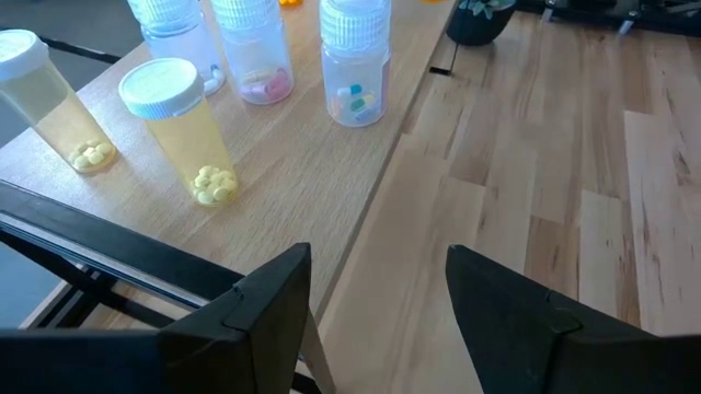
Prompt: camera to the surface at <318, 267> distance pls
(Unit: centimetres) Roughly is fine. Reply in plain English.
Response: Around 14cm.

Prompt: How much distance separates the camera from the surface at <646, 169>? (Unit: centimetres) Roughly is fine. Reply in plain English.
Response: That's 36cm.

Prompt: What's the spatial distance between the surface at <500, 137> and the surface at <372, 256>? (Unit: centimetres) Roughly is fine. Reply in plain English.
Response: Close to 21cm.

